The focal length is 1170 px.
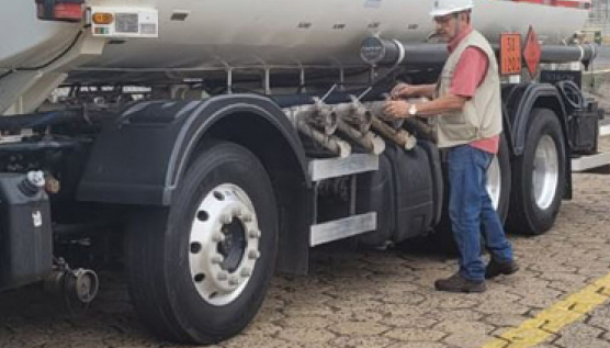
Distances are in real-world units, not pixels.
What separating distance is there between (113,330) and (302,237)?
1102mm

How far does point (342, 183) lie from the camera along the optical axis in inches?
266

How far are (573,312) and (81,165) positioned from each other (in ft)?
9.22

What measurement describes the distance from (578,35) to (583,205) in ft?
5.08

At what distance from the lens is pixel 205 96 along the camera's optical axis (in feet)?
21.4

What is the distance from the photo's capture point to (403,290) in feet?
23.0

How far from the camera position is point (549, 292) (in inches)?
272

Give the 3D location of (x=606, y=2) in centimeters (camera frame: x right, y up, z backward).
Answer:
(1257, 715, -4837)

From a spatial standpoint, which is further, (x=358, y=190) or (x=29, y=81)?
(x=358, y=190)

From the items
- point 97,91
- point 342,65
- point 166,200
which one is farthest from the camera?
point 342,65

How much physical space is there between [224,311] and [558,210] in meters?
4.64

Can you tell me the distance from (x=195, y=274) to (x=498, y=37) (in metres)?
4.08

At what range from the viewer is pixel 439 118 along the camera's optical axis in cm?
701

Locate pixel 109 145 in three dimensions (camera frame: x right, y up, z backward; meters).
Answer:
(-0.89, 0.13, -5.37)

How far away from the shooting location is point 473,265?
686 centimetres

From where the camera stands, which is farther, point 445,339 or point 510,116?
point 510,116

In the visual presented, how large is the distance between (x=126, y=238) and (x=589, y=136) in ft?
17.9

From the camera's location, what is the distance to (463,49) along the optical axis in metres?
6.74

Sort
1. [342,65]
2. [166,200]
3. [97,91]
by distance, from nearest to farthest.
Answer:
[166,200], [97,91], [342,65]

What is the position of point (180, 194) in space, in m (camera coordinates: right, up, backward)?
(-0.56, -0.10, -5.31)

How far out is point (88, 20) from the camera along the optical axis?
4885 millimetres

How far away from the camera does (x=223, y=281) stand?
5581 millimetres

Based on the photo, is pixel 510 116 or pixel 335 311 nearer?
pixel 335 311
